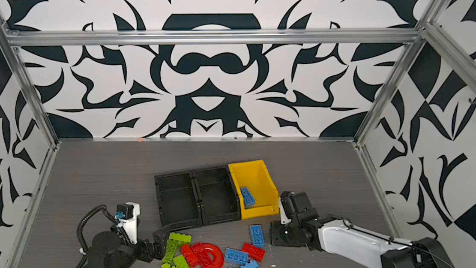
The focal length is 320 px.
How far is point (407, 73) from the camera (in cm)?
103.2
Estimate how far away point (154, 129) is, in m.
1.25
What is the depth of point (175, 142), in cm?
124.8
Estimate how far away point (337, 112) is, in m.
1.20
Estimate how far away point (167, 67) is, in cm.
106.2
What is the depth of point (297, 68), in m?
1.06
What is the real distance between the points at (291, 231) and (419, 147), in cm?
52.7
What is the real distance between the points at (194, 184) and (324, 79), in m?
0.57
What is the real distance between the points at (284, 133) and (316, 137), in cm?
13.4
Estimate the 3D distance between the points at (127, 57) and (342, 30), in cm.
65.5
